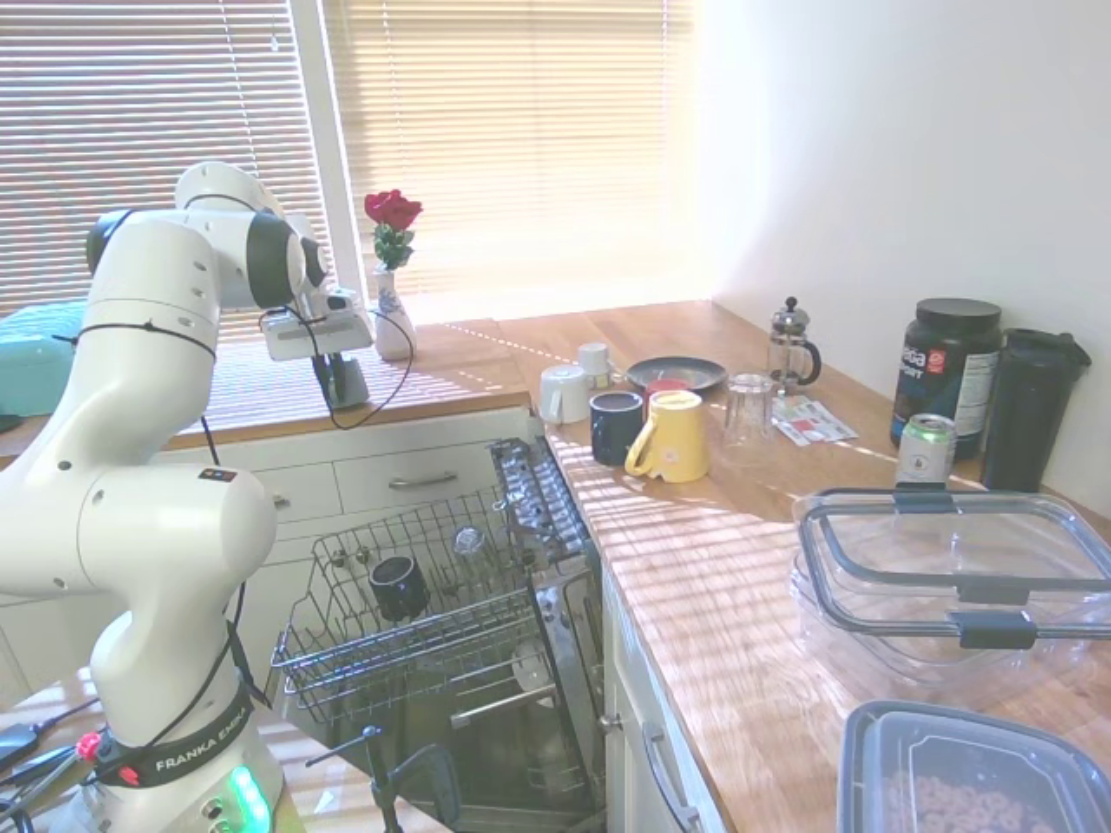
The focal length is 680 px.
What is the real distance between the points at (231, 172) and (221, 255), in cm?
13.8
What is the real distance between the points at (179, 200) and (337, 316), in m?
0.459
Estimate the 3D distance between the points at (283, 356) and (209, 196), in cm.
53.0
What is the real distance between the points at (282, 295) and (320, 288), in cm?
49.2
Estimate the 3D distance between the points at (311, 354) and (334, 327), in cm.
7.2
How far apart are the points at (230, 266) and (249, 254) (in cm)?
2.4
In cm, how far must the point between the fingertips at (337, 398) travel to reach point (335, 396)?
0.6
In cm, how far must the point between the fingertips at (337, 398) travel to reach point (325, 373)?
5.6
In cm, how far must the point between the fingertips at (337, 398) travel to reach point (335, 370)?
6.2
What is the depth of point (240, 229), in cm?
72.5
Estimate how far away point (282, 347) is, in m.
1.269
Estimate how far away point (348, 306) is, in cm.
122.5
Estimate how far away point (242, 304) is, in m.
0.761
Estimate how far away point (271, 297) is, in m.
0.752
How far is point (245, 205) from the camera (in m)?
0.790
